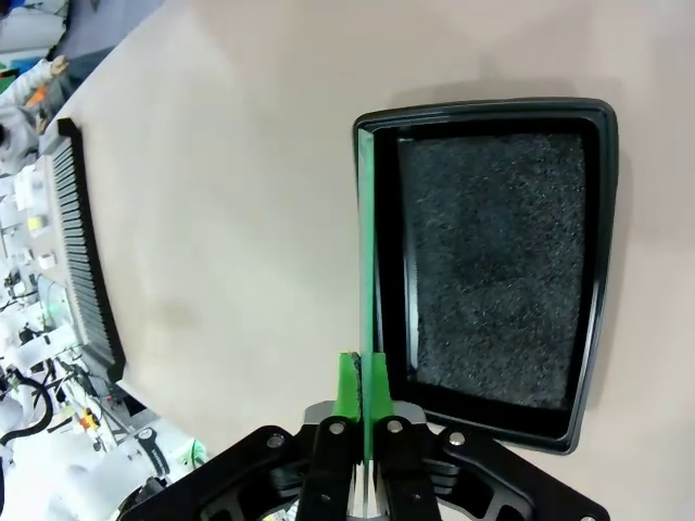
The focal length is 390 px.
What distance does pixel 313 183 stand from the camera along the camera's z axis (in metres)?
0.277

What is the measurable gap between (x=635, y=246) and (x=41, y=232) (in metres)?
2.032

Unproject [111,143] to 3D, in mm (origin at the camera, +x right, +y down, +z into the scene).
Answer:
(-337, -179, 464)

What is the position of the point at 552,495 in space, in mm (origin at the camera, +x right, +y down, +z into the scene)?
(48, 53, 72)

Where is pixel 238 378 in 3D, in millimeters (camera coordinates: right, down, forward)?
(-122, 120, 410)

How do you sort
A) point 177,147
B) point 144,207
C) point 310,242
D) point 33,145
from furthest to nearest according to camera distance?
point 33,145
point 144,207
point 177,147
point 310,242

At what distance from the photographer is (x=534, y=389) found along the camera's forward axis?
0.209 m

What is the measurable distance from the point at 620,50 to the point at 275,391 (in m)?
0.393

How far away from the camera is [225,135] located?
0.319m

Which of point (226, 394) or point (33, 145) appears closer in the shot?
point (226, 394)

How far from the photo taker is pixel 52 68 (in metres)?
1.538

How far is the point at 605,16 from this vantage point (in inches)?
5.44

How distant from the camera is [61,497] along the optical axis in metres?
0.593

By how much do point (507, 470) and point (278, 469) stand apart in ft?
0.193

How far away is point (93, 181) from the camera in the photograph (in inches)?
20.99

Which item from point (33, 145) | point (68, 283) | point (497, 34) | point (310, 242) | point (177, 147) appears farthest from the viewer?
point (33, 145)

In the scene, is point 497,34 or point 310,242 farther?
point 310,242

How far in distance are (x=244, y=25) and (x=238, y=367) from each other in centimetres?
33.7

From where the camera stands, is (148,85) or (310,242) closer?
(310,242)

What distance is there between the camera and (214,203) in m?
0.352

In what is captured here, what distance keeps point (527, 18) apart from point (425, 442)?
0.207 metres

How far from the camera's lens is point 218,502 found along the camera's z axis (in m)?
0.079

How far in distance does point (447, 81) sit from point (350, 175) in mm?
91
